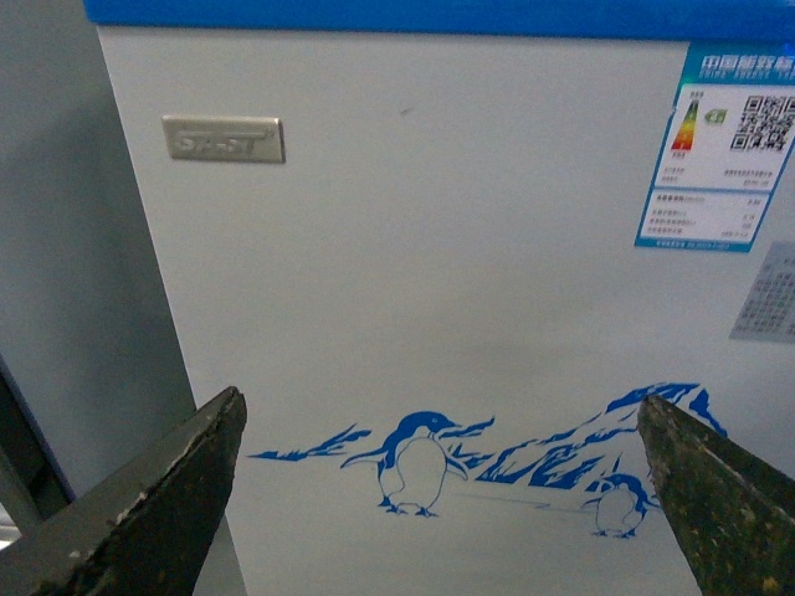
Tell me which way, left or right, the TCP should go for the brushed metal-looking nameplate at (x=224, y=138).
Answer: left
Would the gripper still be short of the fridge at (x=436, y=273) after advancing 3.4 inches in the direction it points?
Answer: yes
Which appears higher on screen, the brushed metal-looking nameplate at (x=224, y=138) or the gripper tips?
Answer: the brushed metal-looking nameplate at (x=224, y=138)
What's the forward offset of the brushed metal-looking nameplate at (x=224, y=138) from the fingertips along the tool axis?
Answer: 0.216 meters
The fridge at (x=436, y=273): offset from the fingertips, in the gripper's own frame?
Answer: right 0.016 meters, down 0.070 meters and forward 0.203 meters
